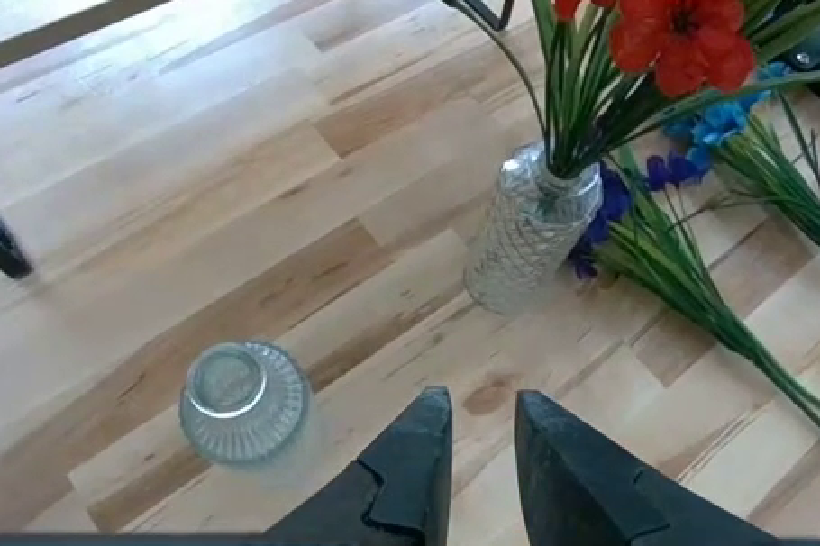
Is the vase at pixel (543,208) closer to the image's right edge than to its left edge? yes
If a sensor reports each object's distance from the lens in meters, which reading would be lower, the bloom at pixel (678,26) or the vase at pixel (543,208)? the bloom
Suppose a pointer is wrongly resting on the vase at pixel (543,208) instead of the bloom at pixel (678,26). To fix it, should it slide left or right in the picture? right
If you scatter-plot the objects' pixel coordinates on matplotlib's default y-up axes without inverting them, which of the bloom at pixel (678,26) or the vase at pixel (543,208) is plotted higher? the vase
